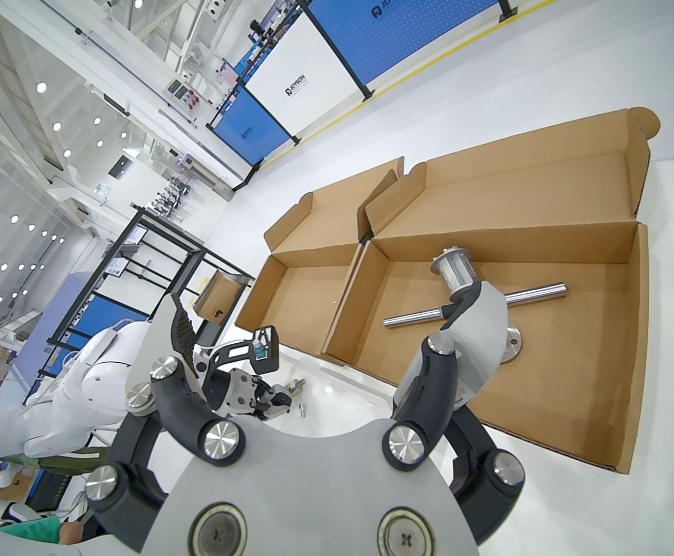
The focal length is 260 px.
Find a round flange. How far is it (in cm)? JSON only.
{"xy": [513, 344], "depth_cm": 28.6}
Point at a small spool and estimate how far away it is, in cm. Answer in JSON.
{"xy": [453, 265], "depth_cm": 34.5}
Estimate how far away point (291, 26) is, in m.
2.529
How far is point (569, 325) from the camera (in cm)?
26.5
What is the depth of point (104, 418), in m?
0.304
